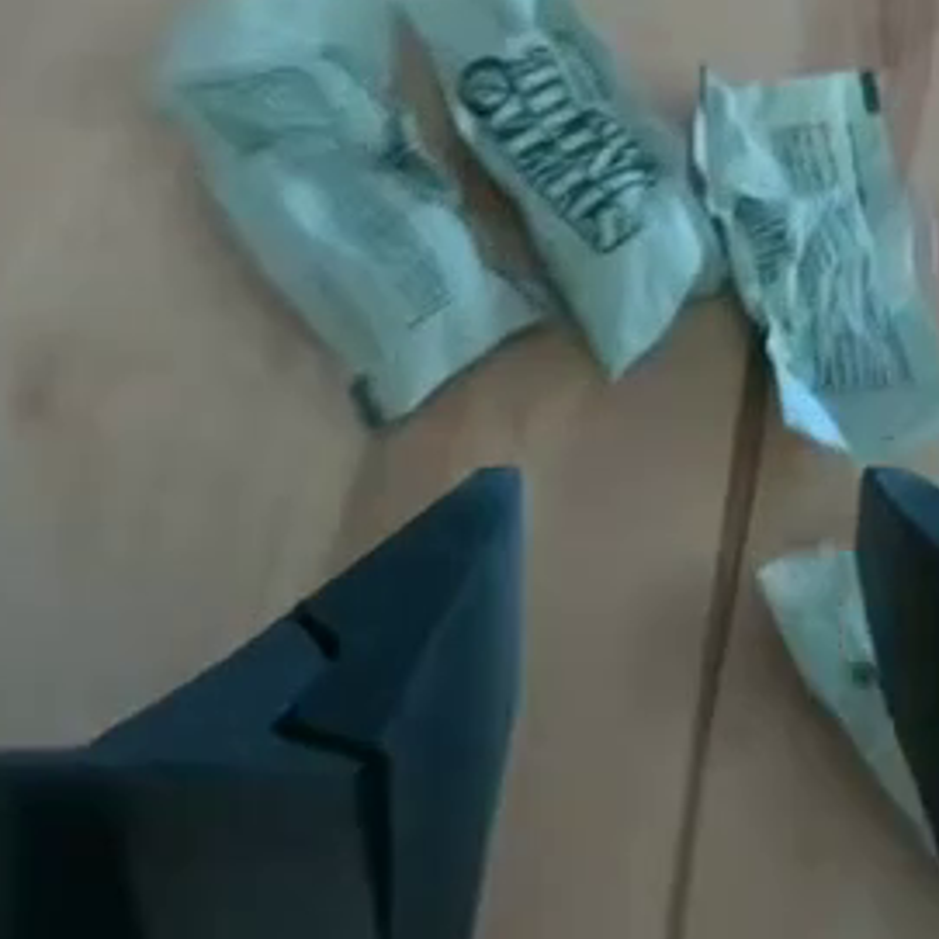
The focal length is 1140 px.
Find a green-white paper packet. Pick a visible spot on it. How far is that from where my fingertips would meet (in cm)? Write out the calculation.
Where the fingertips would meet: at (718, 531), depth ≈ 10.9 cm
Green-white paper packet: at (275, 77), depth ≈ 13.4 cm
Ahead = object depth - fingertip depth = 13.4 - 10.9 = 2.5 cm
Right of the fingertips ≈ -5.0 cm
Down from the fingertips ≈ -4.9 cm
Distance = √(ahead² + right² + down²) = √(2.5² + (-5.0)² + (-4.9)²) = 7.4 cm
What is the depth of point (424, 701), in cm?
6.7
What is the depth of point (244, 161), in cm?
13.0
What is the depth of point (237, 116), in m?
0.132
